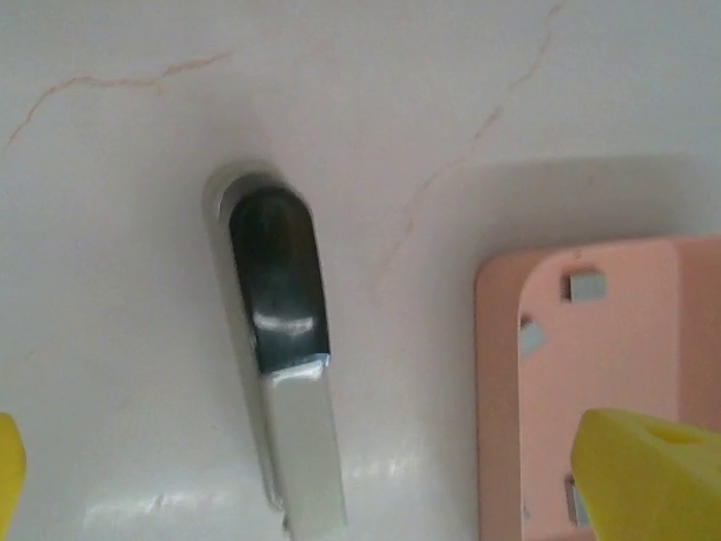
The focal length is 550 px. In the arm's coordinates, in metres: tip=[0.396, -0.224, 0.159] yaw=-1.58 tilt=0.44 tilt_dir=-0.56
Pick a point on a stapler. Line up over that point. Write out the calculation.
Stapler: pixel (287, 362)
Spot straight below the gripper: (215, 296)
Gap right in the image ≈ 0.018 m
Gap up in the image ≈ -0.015 m
Image right, in the arm's axes = (cos(yaw), sin(yaw)) = (cos(-1.58), sin(-1.58)) = (-0.009, -1.000)
Image up, in the arm's axes = (-sin(yaw), cos(yaw)) = (1.000, -0.009)
Move = gap right × image right + gap up × image up = 0.018 × (-0.009, -1.000) + (-0.015) × (1.000, -0.009) = (-0.015, -0.018) m
New position = tip + move = (0.396, -0.224) + (-0.015, -0.018) = (0.381, -0.242) m
Distance to move = √((-0.015)² + (-0.018)²) = 0.023 m
Lined up to begin with (within 0.02 m)? 0.023 ≥ 0.02, so no
